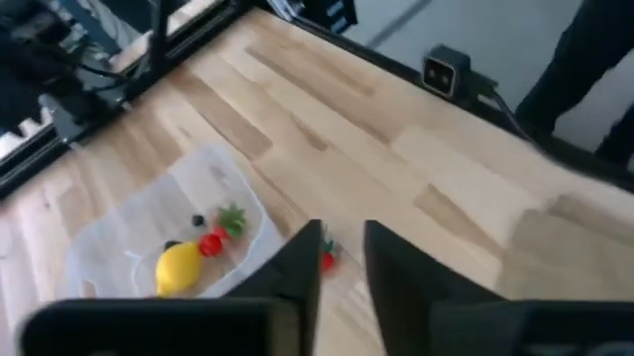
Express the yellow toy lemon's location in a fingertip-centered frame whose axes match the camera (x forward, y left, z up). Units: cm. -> (22.1, 15.5, -6.8)
